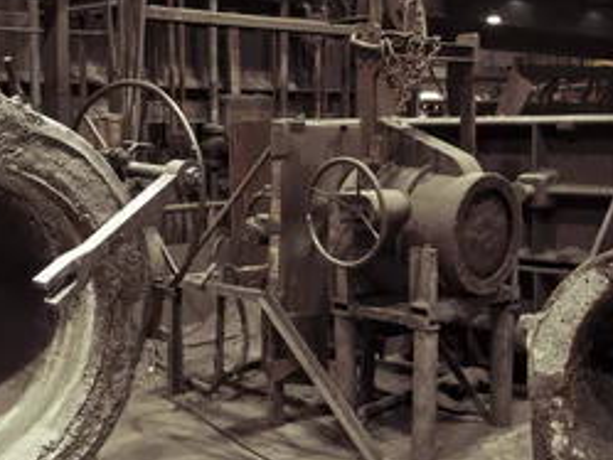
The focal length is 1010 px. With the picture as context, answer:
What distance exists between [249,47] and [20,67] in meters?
2.67

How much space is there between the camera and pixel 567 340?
3.25 metres

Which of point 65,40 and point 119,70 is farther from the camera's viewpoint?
point 119,70

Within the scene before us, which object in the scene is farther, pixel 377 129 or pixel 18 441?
pixel 377 129

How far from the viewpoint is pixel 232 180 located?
600 cm

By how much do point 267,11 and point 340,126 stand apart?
5.01 m

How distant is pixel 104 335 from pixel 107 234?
509 millimetres

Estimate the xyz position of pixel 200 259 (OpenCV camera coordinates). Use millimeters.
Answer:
(-847, 237, 8017)

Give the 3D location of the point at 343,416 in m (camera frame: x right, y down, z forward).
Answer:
(0.19, 0.96, 5.15)

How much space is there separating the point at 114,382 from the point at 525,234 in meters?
4.21

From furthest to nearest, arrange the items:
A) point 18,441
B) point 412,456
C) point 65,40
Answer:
point 412,456 → point 65,40 → point 18,441

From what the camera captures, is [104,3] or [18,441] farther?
[104,3]

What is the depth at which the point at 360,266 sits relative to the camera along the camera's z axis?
5380 millimetres

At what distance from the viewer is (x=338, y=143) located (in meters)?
5.73

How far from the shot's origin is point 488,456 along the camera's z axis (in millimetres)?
5203

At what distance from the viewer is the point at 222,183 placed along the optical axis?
848cm

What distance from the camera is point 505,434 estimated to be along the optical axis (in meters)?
5.57

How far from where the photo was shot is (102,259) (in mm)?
3178

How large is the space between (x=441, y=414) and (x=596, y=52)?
1275cm

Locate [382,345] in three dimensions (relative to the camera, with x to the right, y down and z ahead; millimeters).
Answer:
(507, 776, 6766)

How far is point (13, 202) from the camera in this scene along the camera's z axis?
3385 millimetres

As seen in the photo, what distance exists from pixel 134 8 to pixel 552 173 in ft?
9.57

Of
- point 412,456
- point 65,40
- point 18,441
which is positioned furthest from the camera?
point 412,456
